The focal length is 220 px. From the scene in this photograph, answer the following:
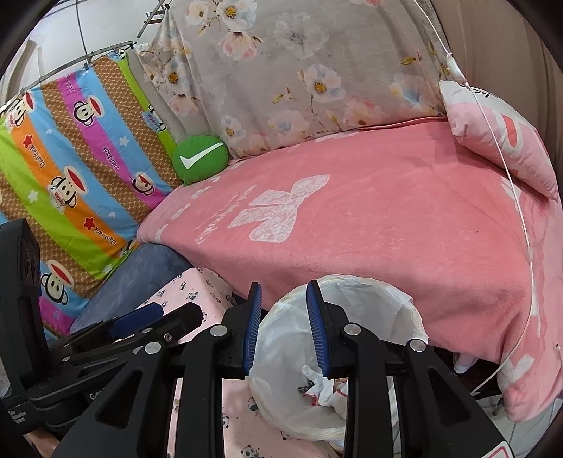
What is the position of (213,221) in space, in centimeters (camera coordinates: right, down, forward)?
(-21.4, -4.8, 64.8)

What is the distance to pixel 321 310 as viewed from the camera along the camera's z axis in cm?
9.7

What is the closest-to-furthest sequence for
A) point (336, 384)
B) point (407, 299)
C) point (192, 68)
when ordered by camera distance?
1. point (407, 299)
2. point (336, 384)
3. point (192, 68)

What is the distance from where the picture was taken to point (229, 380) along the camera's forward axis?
27.6cm

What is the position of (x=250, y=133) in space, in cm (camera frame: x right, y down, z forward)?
(-16.6, -53.8, 103.6)

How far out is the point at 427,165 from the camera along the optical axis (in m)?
0.407

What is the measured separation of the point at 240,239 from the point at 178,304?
0.743 ft

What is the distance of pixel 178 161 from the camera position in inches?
45.10

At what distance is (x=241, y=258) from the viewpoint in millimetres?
475

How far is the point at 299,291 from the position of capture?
13.70 inches

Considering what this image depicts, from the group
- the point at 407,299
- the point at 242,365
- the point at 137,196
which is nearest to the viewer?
the point at 242,365

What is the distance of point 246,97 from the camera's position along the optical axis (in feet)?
2.826

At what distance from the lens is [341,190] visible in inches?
19.27

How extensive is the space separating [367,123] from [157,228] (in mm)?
1003

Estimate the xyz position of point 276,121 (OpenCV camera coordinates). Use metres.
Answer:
(-0.031, -0.538, 0.916)

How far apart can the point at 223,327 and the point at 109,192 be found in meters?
1.169

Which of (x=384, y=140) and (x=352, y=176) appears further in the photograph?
(x=384, y=140)

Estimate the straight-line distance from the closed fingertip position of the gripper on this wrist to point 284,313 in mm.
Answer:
227

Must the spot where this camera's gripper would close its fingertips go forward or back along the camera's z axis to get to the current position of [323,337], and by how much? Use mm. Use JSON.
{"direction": "back", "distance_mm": 48}

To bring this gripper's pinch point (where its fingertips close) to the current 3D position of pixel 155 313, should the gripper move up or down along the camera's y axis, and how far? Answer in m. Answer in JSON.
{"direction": "down", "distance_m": 0.033}

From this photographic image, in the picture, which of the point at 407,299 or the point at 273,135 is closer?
the point at 407,299

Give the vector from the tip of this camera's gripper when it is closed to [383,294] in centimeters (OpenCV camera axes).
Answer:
(14.5, 4.6, 15.6)

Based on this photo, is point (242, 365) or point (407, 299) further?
point (407, 299)

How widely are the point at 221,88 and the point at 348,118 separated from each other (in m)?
0.626

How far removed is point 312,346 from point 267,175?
1.896ft

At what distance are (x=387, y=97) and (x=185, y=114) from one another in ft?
3.507

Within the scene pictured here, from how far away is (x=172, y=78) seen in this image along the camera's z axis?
850 millimetres
